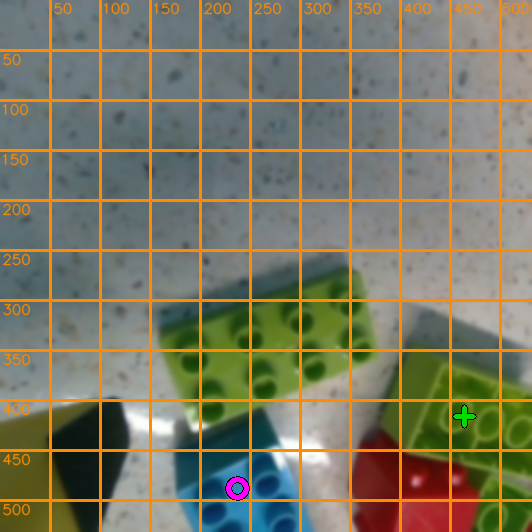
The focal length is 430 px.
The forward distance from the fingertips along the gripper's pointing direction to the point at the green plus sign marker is four centimetres.
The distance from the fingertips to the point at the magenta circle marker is five centimetres.
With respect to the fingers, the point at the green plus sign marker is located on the right.
